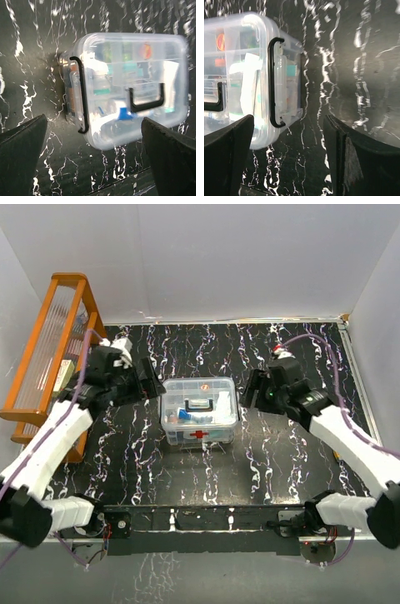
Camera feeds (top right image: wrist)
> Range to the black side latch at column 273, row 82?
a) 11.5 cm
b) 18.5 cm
b) 18.5 cm
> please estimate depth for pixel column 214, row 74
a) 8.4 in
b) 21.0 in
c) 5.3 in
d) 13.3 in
a) 8.4 in
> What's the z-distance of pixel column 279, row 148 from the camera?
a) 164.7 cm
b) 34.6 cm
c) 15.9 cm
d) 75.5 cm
b) 34.6 cm
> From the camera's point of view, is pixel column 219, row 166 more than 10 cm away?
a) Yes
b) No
b) No
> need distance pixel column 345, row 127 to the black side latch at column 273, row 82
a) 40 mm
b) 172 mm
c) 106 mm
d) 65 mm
c) 106 mm
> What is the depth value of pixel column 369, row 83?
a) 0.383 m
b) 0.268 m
b) 0.268 m
